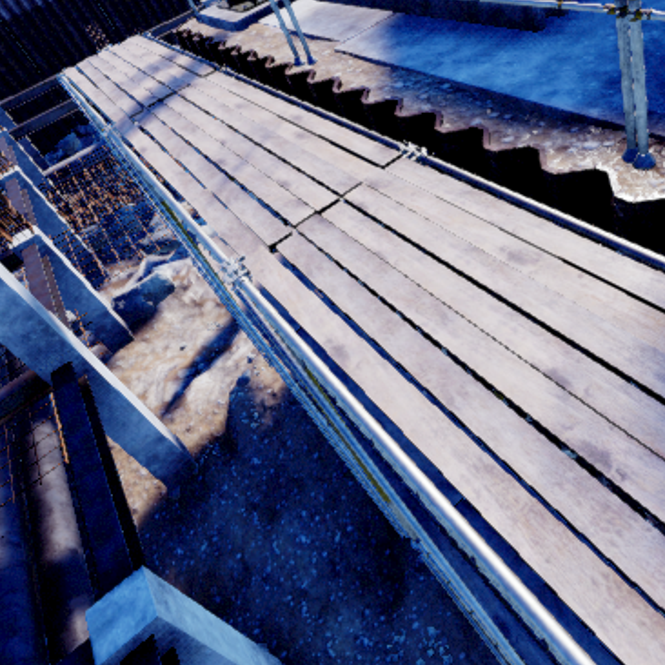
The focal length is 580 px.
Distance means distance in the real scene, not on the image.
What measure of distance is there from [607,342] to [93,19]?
32.8 metres

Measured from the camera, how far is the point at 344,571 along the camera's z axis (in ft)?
31.4

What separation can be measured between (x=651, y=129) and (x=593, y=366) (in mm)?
1552

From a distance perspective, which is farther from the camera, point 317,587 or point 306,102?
point 317,587

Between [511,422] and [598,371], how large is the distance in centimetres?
41

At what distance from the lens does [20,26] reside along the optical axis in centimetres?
2755

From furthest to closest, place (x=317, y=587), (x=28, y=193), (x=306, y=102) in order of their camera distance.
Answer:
(x=28, y=193)
(x=317, y=587)
(x=306, y=102)

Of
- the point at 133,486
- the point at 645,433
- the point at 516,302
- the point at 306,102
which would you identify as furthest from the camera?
the point at 133,486

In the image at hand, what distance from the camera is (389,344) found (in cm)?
281

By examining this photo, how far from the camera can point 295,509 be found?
34.3 feet

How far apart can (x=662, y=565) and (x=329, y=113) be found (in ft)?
14.1

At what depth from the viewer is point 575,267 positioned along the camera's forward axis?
267 centimetres

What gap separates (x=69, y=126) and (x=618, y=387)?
33.5 metres

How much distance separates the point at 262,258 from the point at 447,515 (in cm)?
212

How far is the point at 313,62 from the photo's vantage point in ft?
18.3

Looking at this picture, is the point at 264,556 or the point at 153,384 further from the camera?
the point at 153,384

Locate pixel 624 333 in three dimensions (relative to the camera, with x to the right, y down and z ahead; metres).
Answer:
(1.22, 0.01, 2.29)

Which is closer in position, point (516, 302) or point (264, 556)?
point (516, 302)

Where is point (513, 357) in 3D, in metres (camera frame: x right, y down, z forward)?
(0.79, 0.10, 2.45)

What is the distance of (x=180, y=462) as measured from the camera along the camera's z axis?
1193cm

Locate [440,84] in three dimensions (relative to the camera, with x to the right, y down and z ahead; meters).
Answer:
(0.84, -1.94, 4.26)

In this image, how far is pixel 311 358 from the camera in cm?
301

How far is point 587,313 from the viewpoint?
244cm
